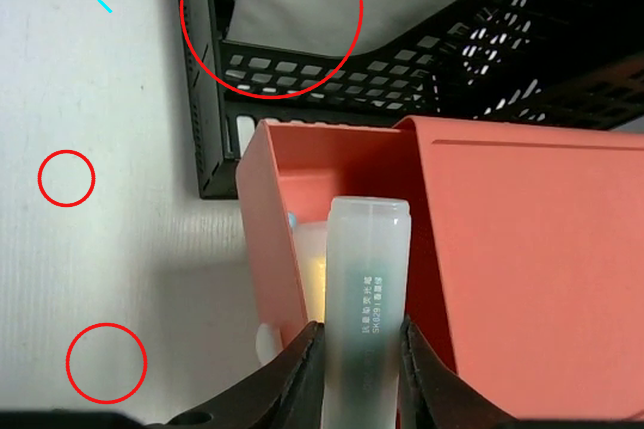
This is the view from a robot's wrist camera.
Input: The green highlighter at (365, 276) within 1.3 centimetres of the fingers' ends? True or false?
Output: false
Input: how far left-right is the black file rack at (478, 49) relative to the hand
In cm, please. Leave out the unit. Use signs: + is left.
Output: -8.4
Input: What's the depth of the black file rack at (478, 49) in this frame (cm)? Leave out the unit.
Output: 38.7
